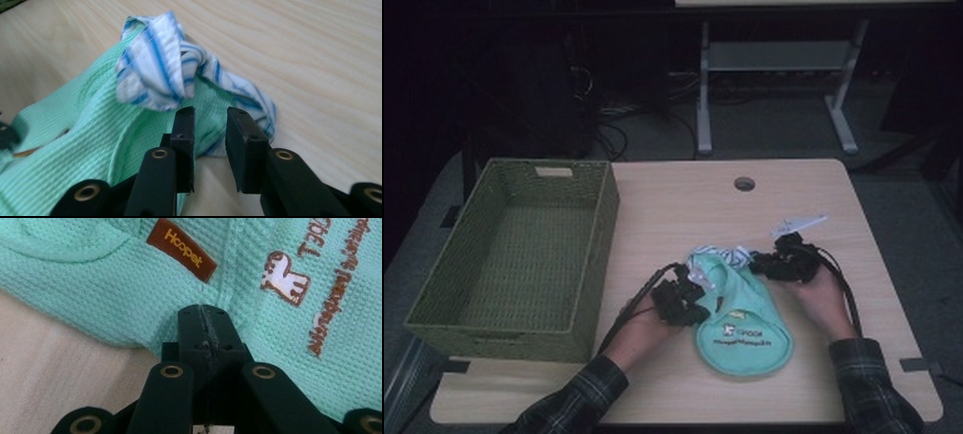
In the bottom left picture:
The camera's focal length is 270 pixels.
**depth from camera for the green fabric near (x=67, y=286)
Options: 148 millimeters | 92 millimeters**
92 millimeters

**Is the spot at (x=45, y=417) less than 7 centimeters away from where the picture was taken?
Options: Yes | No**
No

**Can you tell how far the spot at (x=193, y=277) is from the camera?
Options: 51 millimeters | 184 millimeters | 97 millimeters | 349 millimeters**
97 millimeters

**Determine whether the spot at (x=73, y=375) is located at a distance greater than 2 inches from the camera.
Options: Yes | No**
Yes

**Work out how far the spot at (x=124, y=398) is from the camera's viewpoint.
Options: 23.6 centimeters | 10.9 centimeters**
10.9 centimeters

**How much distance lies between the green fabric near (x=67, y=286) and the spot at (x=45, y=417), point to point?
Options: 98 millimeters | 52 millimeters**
52 millimeters

